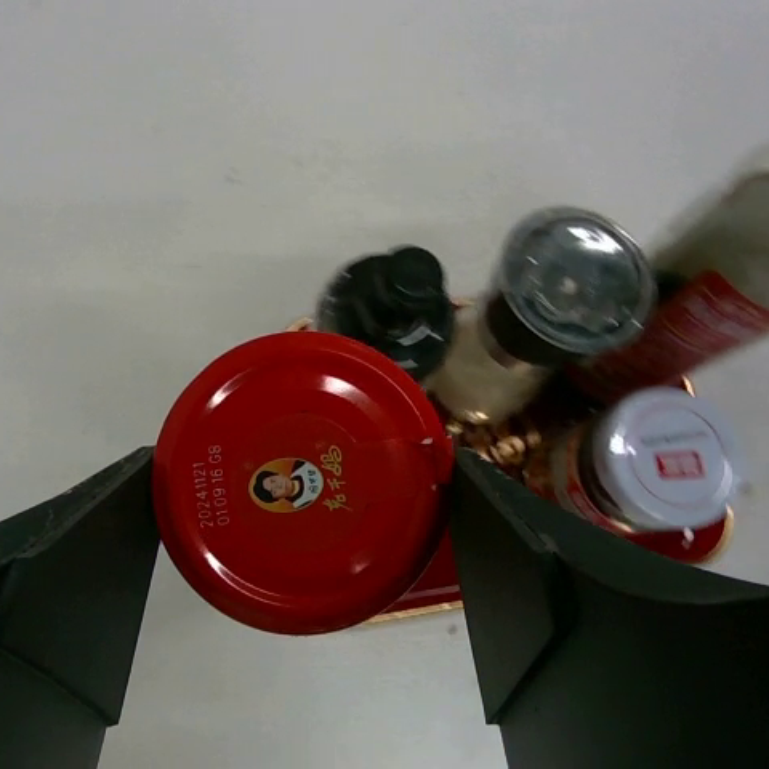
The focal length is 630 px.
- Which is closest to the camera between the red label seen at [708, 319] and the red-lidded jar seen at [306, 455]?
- the red-lidded jar
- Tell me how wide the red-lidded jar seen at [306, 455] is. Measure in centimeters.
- 6.2 centimetres
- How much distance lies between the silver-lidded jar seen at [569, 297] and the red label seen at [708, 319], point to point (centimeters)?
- 5.7 centimetres
